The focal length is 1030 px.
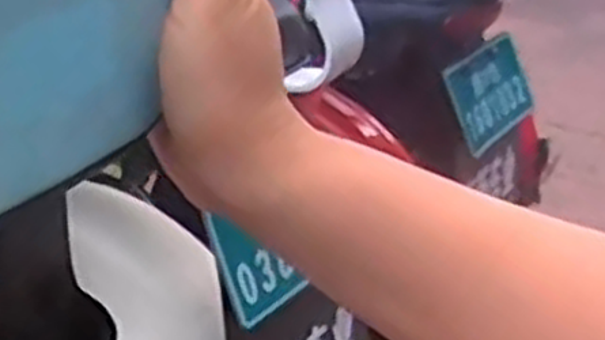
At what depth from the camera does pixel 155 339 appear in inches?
32.72

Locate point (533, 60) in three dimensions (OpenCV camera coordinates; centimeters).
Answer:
(62.8, -29.8, 280.1)

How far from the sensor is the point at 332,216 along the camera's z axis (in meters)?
0.368

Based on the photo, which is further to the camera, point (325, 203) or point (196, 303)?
point (196, 303)

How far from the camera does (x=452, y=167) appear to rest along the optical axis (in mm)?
1218

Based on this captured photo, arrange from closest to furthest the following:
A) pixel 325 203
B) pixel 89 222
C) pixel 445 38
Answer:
pixel 325 203
pixel 89 222
pixel 445 38

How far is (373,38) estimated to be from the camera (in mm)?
1069

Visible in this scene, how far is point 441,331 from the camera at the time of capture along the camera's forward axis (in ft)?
1.237

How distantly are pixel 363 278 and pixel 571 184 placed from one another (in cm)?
194.0

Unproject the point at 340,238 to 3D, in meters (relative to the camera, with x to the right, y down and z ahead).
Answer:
(0.014, 0.025, 0.371)

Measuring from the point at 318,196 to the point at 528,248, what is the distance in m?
0.078

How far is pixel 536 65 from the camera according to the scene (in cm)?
282.5

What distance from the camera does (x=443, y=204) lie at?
37.9 cm

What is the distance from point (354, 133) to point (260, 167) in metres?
0.878

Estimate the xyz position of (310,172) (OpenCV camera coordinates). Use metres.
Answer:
(0.003, 0.001, 0.364)

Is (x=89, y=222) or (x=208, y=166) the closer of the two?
(x=208, y=166)

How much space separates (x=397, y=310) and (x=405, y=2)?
0.687 metres

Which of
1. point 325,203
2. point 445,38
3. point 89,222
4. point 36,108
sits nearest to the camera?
point 36,108

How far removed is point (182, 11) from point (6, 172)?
9.1 centimetres

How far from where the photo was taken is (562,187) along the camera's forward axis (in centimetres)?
221.0

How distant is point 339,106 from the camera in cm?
120.9

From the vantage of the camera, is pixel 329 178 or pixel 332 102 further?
pixel 332 102

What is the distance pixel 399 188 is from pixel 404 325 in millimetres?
51
